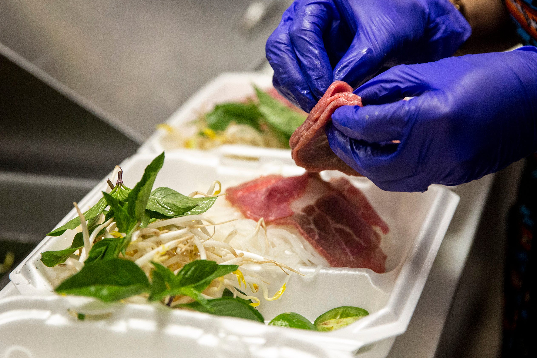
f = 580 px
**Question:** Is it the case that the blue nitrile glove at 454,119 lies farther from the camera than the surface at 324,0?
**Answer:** Nope

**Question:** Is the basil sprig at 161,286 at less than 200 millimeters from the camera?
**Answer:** Nope

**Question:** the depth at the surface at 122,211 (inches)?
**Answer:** 13.0 inches

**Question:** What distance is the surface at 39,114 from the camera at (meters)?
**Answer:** 0.472 meters

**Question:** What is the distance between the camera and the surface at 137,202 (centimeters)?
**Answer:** 32.6 centimeters

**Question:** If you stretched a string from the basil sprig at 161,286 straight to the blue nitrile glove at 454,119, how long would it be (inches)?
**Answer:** 7.0 inches

